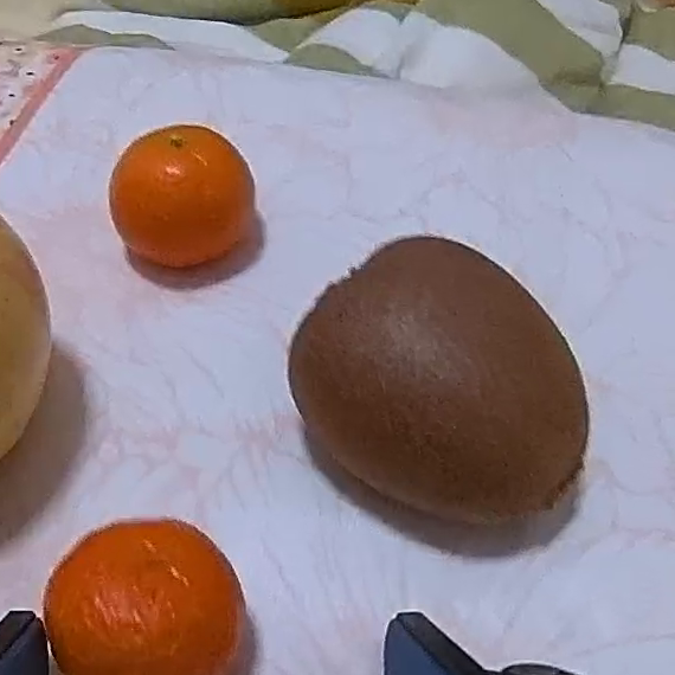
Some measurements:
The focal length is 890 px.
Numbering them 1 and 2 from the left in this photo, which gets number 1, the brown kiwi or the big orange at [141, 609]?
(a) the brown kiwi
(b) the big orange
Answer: b
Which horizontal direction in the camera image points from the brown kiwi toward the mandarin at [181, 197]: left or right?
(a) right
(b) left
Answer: b
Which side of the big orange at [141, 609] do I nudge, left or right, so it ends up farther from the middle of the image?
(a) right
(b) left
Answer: a
